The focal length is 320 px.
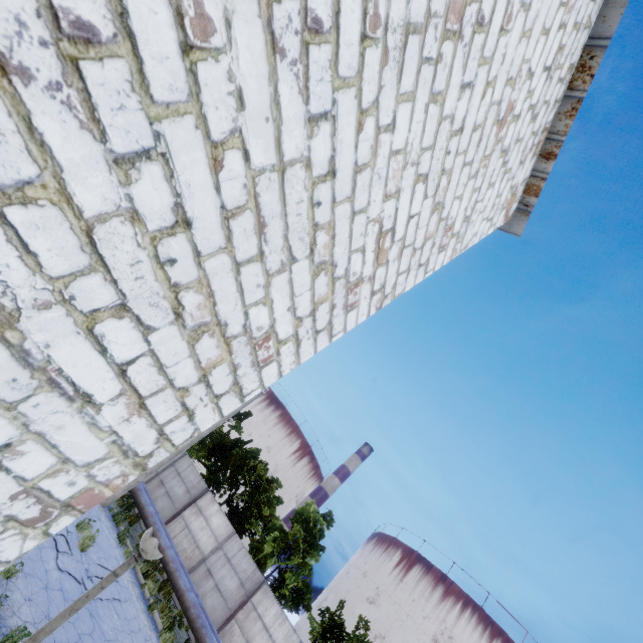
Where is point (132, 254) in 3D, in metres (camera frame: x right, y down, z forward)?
(-1.12, -0.39, 1.89)

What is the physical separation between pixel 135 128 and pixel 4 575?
382 inches

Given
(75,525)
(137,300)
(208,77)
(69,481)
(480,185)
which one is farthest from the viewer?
(75,525)

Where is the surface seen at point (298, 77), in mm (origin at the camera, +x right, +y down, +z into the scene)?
(-143, -1539, 2031)

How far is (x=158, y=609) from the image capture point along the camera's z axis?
1318 cm

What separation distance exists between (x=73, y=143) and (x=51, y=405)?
1562mm

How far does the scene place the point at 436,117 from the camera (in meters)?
3.18

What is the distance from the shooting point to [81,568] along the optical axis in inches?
377

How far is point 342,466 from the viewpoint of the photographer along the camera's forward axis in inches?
3105

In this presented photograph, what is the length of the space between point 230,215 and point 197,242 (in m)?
0.29

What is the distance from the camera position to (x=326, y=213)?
2814 millimetres

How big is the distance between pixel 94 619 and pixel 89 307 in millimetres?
11610

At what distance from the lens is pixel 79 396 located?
212 cm

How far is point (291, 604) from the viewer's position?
1753 centimetres

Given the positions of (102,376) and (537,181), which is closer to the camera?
(102,376)

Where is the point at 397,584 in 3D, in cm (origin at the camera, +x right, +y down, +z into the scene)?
(1600, 5542, 6781)

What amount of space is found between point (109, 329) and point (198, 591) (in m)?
19.6

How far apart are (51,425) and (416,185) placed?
12.6ft

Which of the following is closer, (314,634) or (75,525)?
(75,525)

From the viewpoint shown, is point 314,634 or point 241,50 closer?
point 241,50

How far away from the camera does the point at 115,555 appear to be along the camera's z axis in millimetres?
12359

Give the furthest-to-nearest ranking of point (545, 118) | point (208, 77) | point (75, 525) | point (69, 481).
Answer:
point (75, 525) → point (545, 118) → point (69, 481) → point (208, 77)

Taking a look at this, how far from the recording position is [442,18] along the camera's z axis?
258 centimetres
